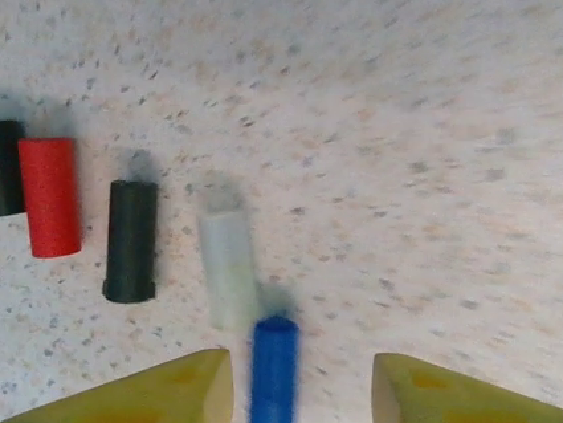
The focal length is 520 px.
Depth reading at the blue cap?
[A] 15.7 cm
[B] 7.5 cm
[A]
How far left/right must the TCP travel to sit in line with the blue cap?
Left by 0.8 cm
